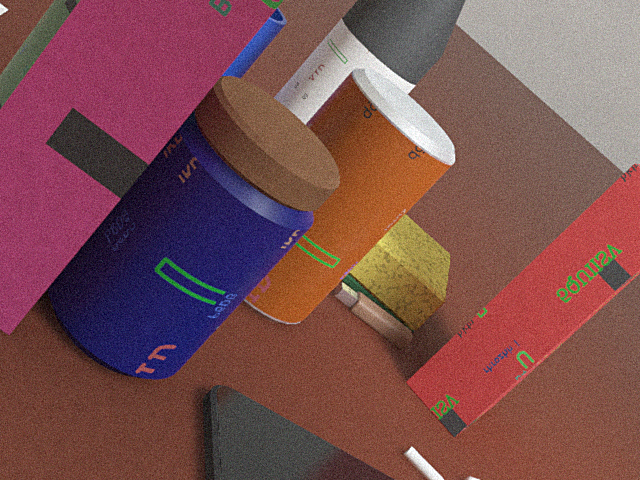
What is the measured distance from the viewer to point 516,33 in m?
2.81

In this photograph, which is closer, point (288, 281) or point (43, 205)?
point (43, 205)

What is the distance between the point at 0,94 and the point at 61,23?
0.04m

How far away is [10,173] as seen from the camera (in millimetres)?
304

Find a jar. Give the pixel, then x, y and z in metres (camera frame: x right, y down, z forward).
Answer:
[194,233], at (-0.043, -0.002, 0.325)

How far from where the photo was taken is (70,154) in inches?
11.87

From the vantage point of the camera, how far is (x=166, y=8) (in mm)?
282

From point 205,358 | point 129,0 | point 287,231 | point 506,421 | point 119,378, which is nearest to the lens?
point 129,0

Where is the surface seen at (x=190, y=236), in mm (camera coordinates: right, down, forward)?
(-44, -1, 326)

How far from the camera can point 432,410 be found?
0.53 m

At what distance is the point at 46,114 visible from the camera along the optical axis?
296 mm

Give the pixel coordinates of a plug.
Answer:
[374,316]

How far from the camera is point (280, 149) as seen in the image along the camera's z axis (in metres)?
0.32

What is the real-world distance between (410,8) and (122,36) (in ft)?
0.95

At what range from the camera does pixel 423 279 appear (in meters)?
0.58

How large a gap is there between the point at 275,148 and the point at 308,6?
3.188 ft

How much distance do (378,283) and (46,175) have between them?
0.31 m

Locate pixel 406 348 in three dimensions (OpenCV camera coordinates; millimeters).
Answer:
(53, 66, 581)

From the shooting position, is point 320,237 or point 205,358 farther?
point 320,237
